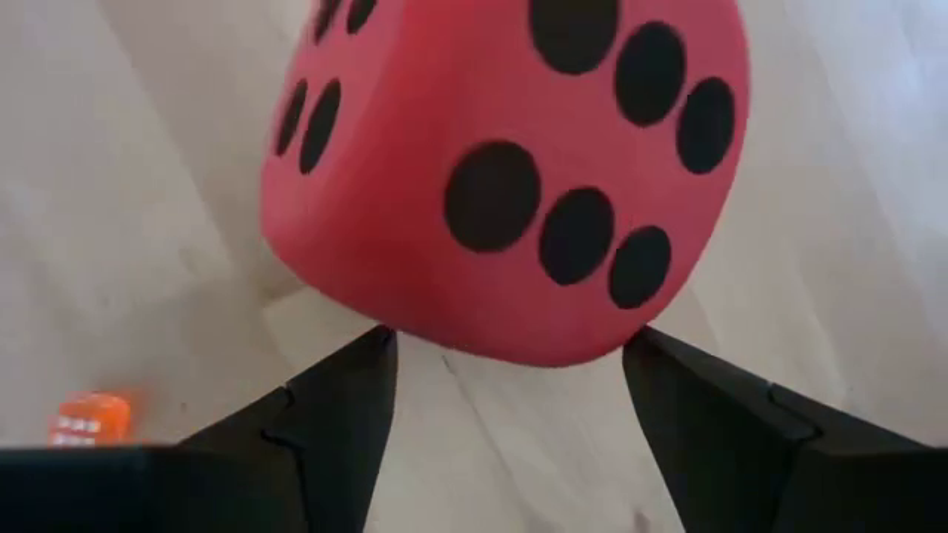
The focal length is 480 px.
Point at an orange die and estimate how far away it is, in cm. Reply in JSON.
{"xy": [94, 421], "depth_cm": 13.8}
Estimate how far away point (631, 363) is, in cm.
10.3
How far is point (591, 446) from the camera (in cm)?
17.1
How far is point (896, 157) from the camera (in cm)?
19.9
